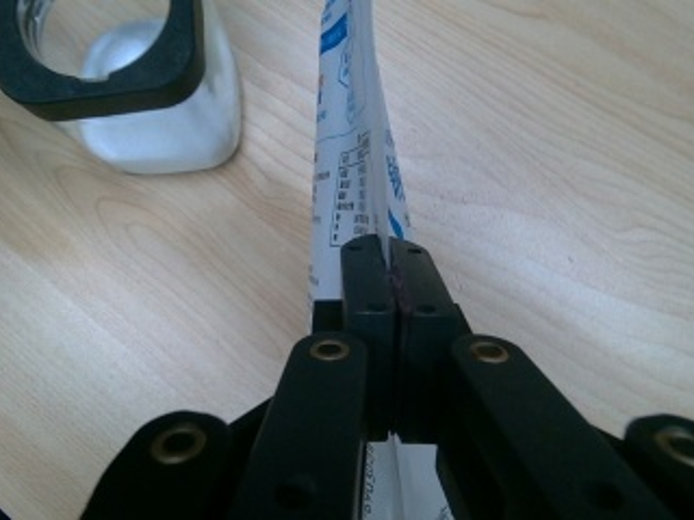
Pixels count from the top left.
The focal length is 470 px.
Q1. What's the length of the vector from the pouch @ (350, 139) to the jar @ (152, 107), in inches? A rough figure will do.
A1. 3

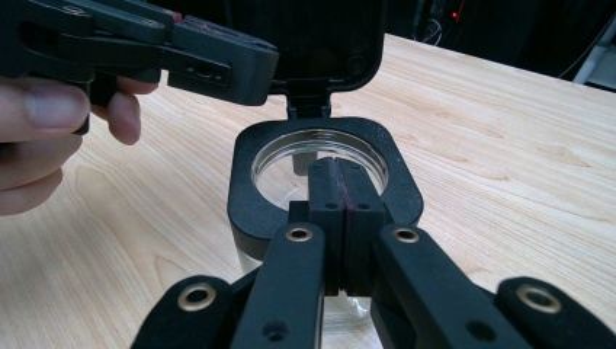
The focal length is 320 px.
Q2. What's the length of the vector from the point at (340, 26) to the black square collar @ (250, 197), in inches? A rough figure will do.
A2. 4

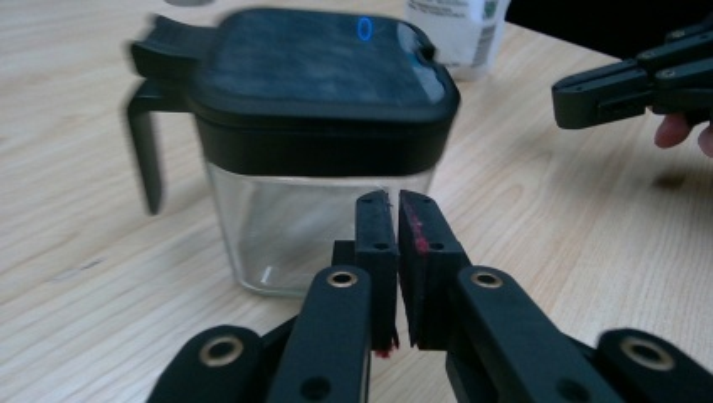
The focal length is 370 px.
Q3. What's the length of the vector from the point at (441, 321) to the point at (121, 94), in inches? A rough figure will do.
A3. 14

